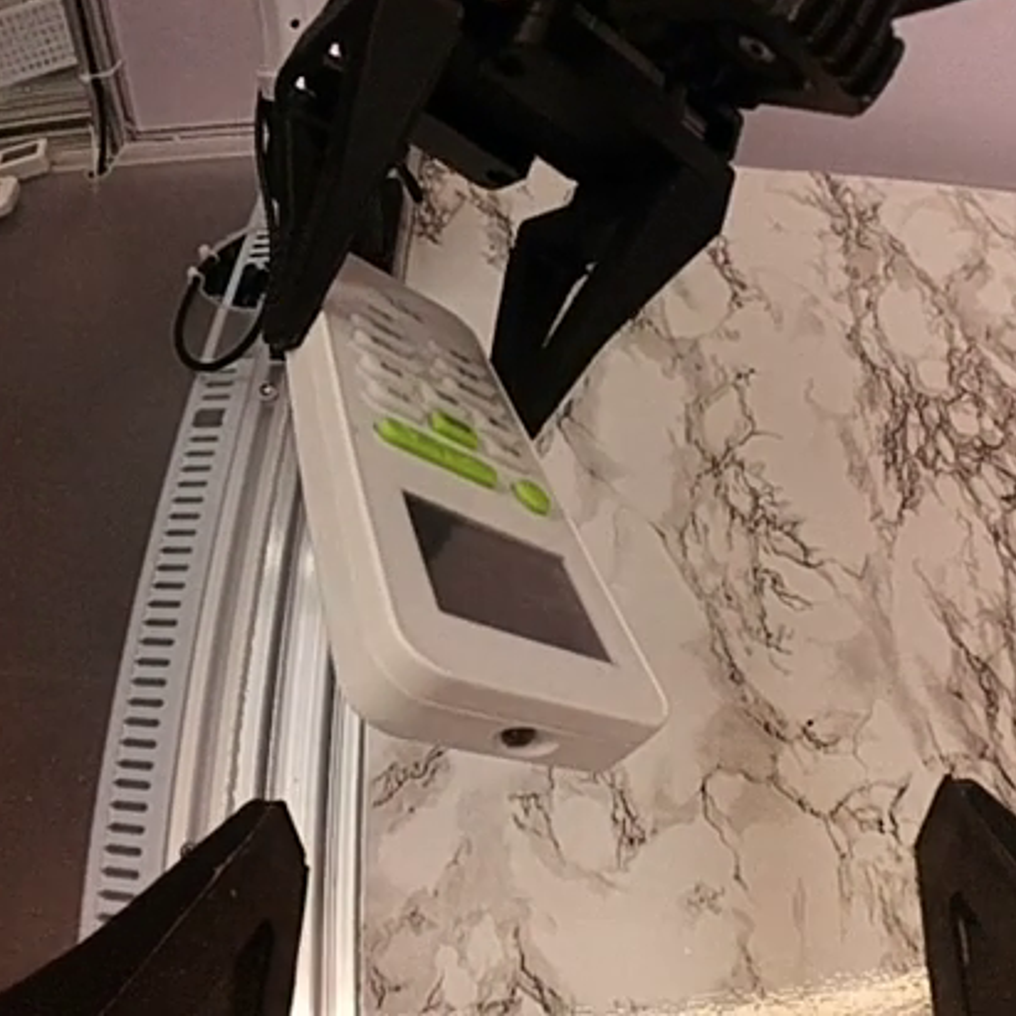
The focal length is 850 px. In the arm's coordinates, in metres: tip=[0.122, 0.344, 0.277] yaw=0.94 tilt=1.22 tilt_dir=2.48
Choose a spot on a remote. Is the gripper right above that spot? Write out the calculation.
Remote: at (480, 639)
Spot straight below the gripper: (541, 998)
Error right in the picture ~ -0.018 m
Error up in the picture ~ 0.029 m
Picture right, in the arm's axes = (cos(yaw), sin(yaw)) = (cos(0.94), sin(0.94)) = (0.590, 0.808)
Picture up, in the arm's axes = (-sin(yaw), cos(yaw)) = (-0.808, 0.590)
Move = error right * picture right + error up * picture up = -0.018 * (0.590, 0.808) + 0.029 * (-0.808, 0.590) = (-0.034, 0.003) m
Target = tip + move = (0.122, 0.344) + (-0.034, 0.003) = (0.088, 0.347) m
Distance to move = sqrt((-0.034)**2 + 0.003**2) = 0.034 m
Lined up (within 0.02 m)? 0.034 >= 0.02, so no
